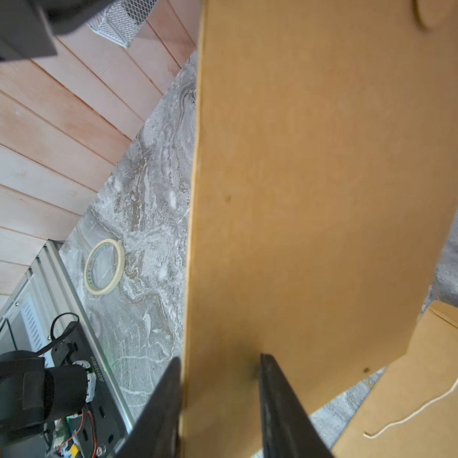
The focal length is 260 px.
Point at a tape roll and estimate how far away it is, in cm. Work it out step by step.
Pixel: (113, 242)
Edge pixels: (104, 239), (104, 294)
Apparent span = 294 - 239 = 55 px
Real span ≈ 9.4 cm
Depth = focal length · real span / apparent span = 260 · 9.4 / 55 = 44.4 cm
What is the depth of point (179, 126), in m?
0.467
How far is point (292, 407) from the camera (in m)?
0.068
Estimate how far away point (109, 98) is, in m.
0.485
